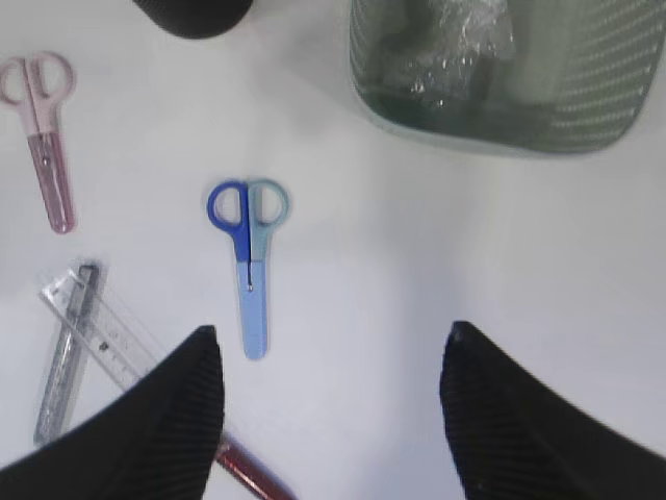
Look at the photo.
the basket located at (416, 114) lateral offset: Right by 6 centimeters
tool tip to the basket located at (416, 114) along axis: 24 centimeters
